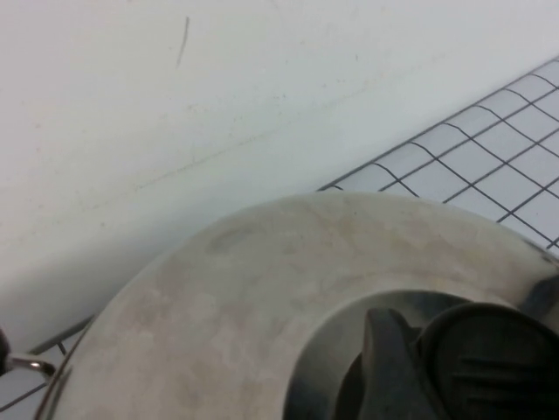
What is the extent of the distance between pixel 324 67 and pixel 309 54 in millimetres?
24

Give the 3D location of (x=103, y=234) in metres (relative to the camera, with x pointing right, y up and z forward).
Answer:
(-0.117, -0.011, 0.358)

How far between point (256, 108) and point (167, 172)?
0.080 meters

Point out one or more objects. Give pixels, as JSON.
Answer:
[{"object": "knob", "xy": [493, 367]}, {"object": "lid", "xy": [218, 316]}]

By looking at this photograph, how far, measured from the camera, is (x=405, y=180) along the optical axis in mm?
574

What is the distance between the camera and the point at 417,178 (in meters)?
0.578

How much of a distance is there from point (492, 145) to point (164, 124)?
1.427ft

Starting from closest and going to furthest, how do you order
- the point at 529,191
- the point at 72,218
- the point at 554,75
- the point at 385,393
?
the point at 385,393, the point at 72,218, the point at 529,191, the point at 554,75

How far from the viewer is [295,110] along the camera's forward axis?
0.415 meters

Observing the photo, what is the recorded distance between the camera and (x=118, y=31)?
0.281 metres

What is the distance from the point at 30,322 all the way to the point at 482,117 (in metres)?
0.553

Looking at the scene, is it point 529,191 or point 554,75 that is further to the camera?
point 554,75

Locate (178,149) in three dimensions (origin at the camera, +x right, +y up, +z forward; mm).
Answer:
(-66, 46, 357)

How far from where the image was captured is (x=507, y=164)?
604mm

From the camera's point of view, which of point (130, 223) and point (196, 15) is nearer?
point (196, 15)

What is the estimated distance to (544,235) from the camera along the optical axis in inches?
20.78

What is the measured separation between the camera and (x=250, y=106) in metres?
0.379

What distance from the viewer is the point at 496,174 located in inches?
23.31
